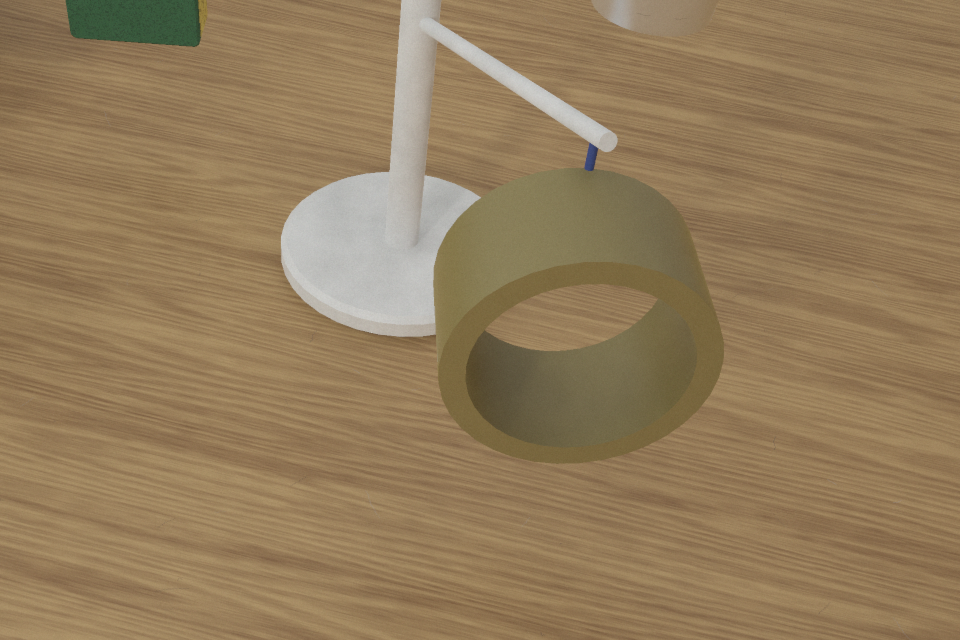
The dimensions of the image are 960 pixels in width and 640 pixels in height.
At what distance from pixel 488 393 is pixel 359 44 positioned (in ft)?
1.415

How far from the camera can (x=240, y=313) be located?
56.1cm

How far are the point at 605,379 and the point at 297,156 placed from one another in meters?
0.312

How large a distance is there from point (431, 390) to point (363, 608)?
123 mm

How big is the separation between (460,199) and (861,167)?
0.271 m

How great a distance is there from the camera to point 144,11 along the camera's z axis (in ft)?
1.939

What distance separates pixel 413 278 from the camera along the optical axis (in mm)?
574

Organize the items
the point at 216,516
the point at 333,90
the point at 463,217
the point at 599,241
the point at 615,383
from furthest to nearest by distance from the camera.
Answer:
the point at 333,90
the point at 216,516
the point at 615,383
the point at 463,217
the point at 599,241

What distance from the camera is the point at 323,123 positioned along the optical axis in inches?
27.20

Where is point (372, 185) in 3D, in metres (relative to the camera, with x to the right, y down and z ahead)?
(-0.059, -0.074, 0.627)

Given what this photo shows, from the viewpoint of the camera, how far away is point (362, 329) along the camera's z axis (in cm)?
55.7

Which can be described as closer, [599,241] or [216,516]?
[599,241]

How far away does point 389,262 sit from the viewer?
0.581 metres

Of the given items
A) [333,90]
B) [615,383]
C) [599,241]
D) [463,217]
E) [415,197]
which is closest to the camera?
[599,241]

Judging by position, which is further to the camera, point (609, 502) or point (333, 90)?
point (333, 90)

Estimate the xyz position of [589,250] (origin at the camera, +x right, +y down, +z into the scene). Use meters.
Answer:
(0.033, -0.021, 0.344)

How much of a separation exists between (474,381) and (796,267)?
309 millimetres

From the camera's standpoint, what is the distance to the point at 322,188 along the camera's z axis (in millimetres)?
620

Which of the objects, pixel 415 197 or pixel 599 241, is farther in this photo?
pixel 415 197

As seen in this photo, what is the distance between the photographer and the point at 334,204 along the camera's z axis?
2.004 feet

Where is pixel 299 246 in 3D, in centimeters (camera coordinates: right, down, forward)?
(-9.2, -3.8, 58.2)

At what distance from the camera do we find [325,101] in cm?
70.9

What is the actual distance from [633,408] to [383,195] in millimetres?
264
